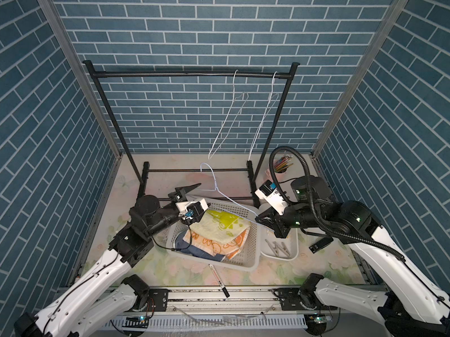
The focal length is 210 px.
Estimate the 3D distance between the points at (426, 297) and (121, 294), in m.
0.704
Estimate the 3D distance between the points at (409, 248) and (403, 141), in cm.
35.7
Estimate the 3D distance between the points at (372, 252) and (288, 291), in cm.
46.8
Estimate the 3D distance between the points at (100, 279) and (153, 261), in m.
0.418
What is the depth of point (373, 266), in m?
0.426
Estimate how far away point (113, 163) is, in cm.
123.9
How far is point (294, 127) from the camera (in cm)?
114.0
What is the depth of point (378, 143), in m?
0.814
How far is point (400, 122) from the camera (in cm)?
71.8
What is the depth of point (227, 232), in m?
0.843
